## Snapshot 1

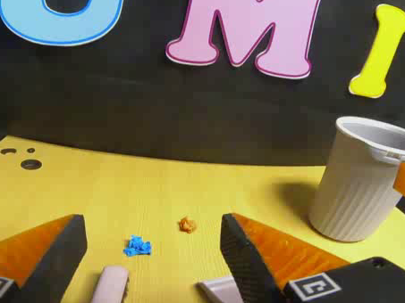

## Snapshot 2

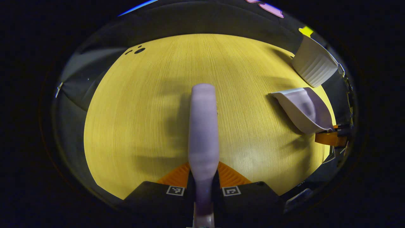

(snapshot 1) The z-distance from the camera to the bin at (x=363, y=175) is 43.5 centimetres.
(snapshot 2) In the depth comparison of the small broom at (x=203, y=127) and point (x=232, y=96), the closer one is the small broom at (x=203, y=127).
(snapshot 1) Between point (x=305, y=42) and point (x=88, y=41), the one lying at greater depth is point (x=305, y=42).
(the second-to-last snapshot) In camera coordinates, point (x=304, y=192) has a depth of 70.0 centimetres.
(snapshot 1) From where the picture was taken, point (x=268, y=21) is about 51.6 centimetres away.
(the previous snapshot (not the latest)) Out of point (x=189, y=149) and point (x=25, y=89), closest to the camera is point (x=25, y=89).
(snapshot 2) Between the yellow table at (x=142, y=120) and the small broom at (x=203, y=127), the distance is 14.2 centimetres.
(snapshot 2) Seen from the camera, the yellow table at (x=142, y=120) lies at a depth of 18.2 centimetres.
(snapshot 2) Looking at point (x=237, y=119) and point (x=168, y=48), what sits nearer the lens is point (x=237, y=119).
